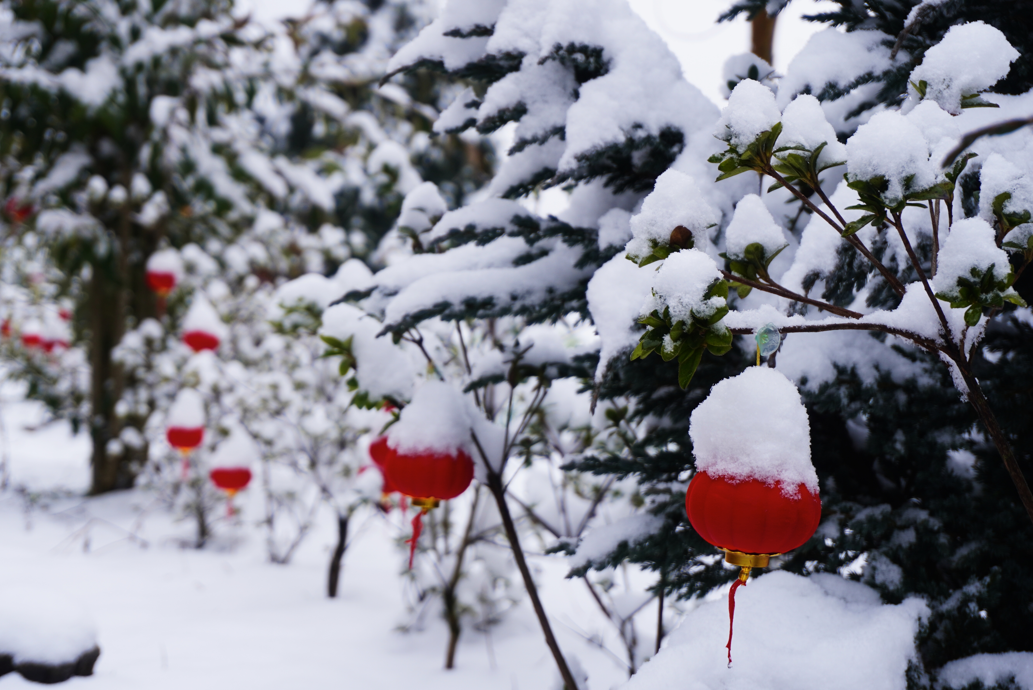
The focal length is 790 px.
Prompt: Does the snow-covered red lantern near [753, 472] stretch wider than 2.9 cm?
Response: Yes

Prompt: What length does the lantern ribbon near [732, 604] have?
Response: 6.2 cm

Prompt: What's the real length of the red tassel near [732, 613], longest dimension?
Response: 5.2 cm

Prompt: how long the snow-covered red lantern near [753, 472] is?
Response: 16.7 cm

